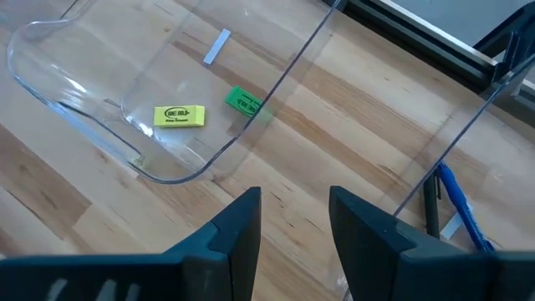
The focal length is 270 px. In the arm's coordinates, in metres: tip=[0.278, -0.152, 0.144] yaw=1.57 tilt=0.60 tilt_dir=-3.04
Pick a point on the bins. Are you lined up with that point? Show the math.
Bins: pixel (150, 125)
Spot straight below the gripper: (295, 207)
Offset right in the image ≈ -0.148 m
Offset up in the image ≈ 0.083 m
Image right, in the arm's axes = (cos(yaw), sin(yaw)) = (cos(1.57), sin(1.57)) = (0.001, 1.000)
Image up, in the arm's axes = (-sin(yaw), cos(yaw)) = (-1.000, 0.001)
Move = offset right * image right + offset up * image up = -0.148 * (0.001, 1.000) + 0.083 * (-1.000, 0.001) = (-0.083, -0.148) m
Target = tip + move = (0.278, -0.152) + (-0.083, -0.148) = (0.195, -0.300) m
Distance to move = sqrt((-0.083)^2 + (-0.148)^2) = 0.170 m
Lined up (within 0.02 m)? 0.170 >= 0.02, so no
